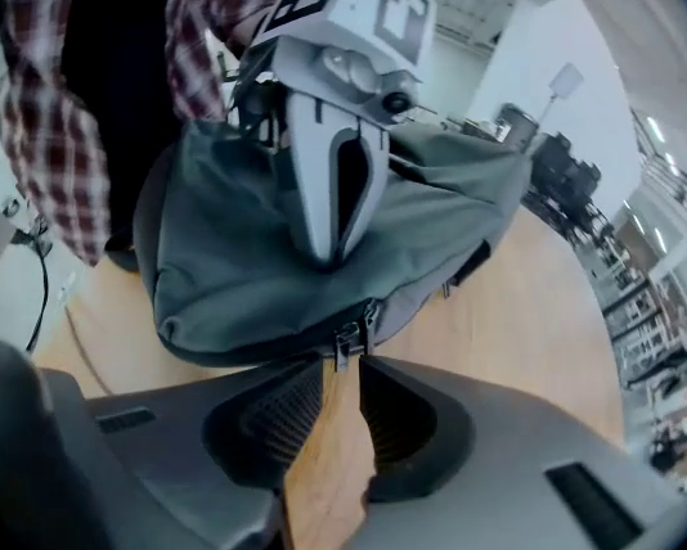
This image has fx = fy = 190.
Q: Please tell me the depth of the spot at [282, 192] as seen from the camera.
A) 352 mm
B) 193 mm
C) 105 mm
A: C)
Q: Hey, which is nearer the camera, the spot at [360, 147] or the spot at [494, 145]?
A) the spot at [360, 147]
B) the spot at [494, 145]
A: A)
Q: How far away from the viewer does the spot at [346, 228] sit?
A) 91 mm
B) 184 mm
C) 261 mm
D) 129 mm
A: D)
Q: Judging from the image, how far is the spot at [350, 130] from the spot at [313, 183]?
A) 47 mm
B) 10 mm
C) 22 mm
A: A)
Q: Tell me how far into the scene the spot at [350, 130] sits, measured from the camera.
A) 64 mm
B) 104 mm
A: B)
